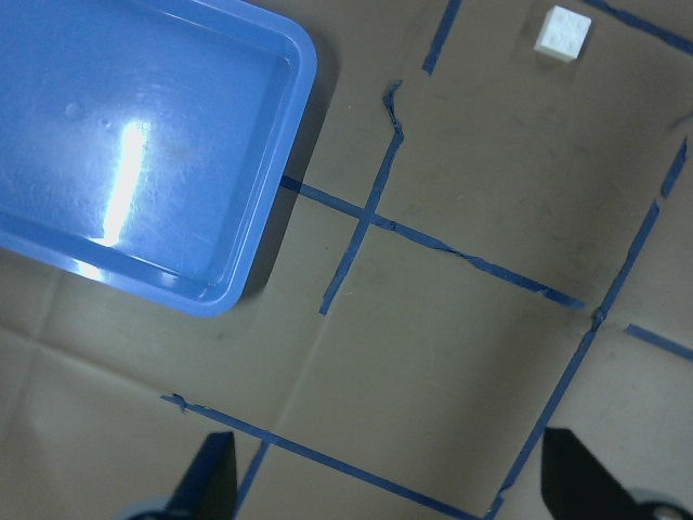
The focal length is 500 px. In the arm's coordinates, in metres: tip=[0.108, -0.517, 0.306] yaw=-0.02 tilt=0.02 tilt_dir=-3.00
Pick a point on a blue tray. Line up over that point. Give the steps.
Blue tray: pixel (149, 113)
Spot straight below the gripper: (368, 283)
Offset right in the picture ≈ -0.192 m
Offset up in the picture ≈ 0.158 m
Picture right, in the arm's axes = (cos(yaw), sin(yaw)) = (cos(-0.02), sin(-0.02)) = (1.000, -0.020)
Picture up, in the arm's axes = (-sin(yaw), cos(yaw)) = (0.020, 1.000)
Move = offset right * picture right + offset up * picture up = -0.192 * (1.000, -0.020) + 0.158 * (0.020, 1.000) = (-0.189, 0.162) m
New position = tip + move = (0.108, -0.517) + (-0.189, 0.162) = (-0.081, -0.355) m
Length of the move = sqrt((-0.189)^2 + 0.162^2) = 0.249 m
Lined up before moving (within 0.02 m)? 0.249 >= 0.02, so no
